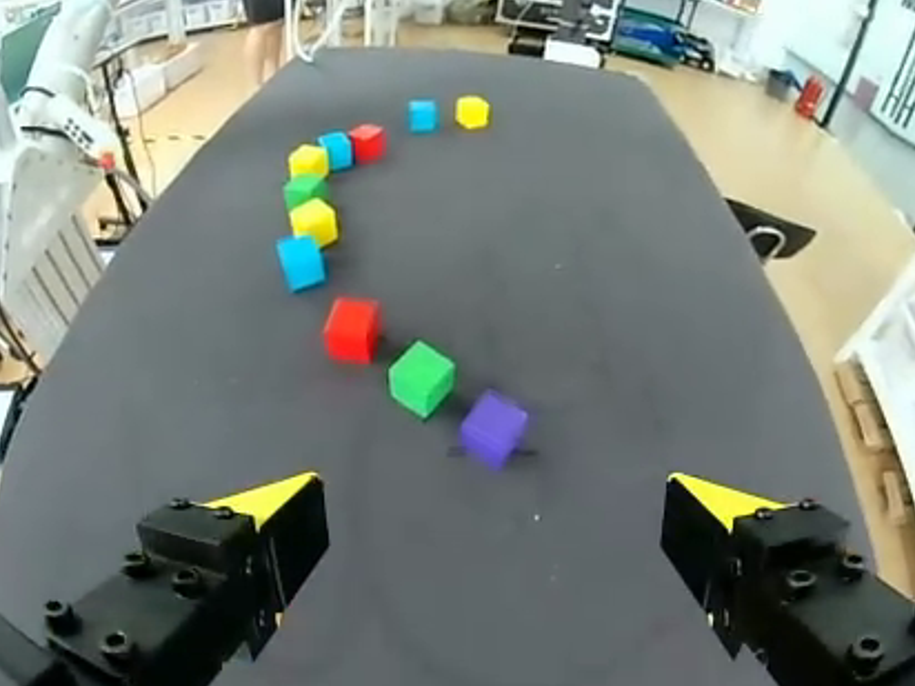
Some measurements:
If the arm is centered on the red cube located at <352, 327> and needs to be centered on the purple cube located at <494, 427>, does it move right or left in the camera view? right
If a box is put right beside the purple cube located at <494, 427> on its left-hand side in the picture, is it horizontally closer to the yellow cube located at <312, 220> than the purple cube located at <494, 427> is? yes
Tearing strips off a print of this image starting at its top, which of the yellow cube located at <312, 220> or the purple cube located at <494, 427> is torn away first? the yellow cube
